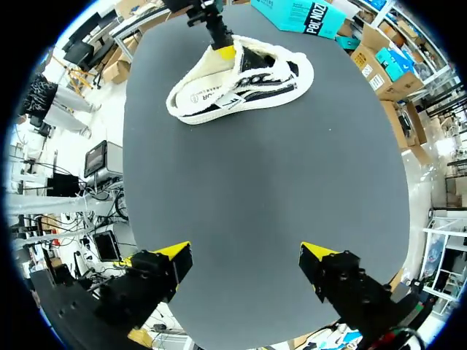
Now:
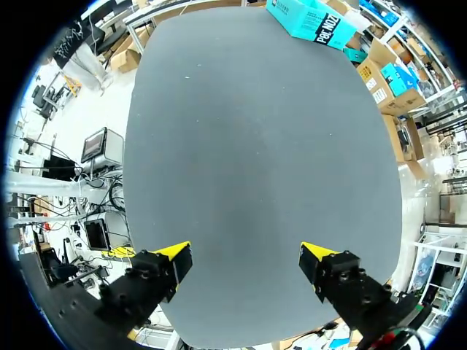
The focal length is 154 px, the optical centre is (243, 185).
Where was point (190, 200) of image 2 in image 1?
[189, 208]
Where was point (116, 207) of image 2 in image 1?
[123, 217]
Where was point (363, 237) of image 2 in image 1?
[368, 232]
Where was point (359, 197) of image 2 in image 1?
[362, 192]
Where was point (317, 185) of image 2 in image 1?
[317, 183]
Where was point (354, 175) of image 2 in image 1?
[356, 169]
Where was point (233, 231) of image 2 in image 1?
[234, 236]
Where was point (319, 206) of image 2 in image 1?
[321, 205]
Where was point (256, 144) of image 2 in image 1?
[251, 146]
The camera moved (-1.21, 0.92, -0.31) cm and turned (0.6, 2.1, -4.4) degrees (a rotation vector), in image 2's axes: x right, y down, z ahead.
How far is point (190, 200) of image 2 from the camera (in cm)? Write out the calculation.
Same point in image 1: (189, 208)
Lens distortion: small
Corrected for the turn = (189, 208) rotated by (-0.6, -2.1, 4.4) degrees = (181, 205)
Shift in x = 181 − 190 = -9 px, too small to triangulate
Depth ≈ 23.6 cm
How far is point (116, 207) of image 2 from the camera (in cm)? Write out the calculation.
Same point in image 1: (123, 217)
Lens distortion: too large to triangulate
Depth ≈ 80.2 cm
